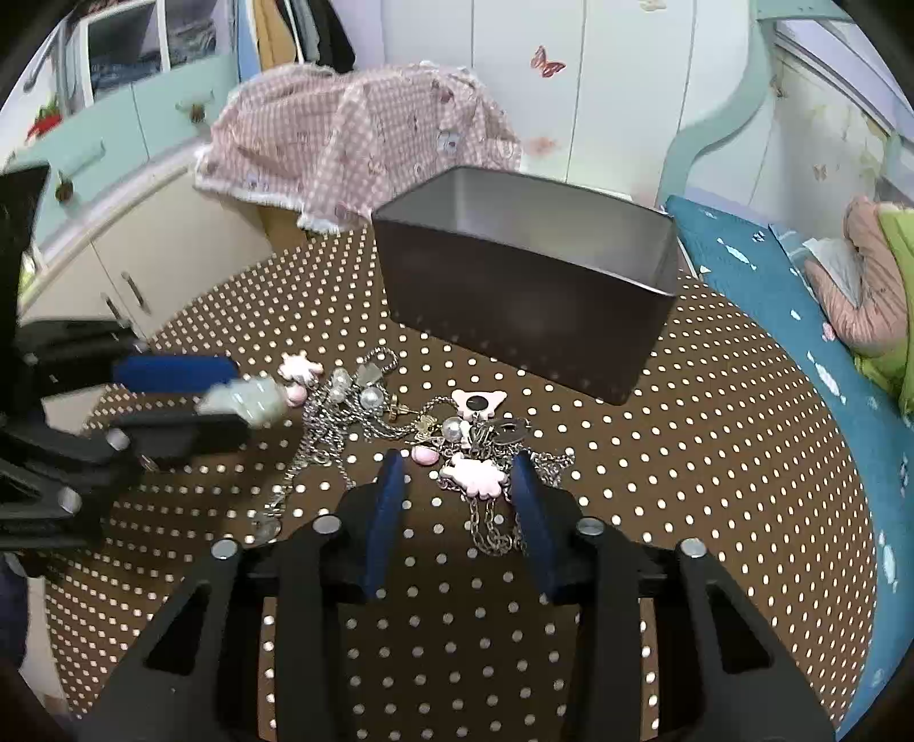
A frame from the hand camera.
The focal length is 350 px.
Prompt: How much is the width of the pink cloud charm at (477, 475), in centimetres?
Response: Around 1.5 centimetres

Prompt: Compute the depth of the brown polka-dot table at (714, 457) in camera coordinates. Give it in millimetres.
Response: Around 138 millimetres

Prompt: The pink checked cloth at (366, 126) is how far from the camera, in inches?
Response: Around 22.3 inches

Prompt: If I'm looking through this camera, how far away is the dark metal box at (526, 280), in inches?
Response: Around 5.5 inches

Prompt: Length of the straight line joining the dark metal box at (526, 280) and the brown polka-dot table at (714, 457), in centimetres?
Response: Around 12.9 centimetres

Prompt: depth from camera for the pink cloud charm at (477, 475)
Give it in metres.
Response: Around 0.132 metres

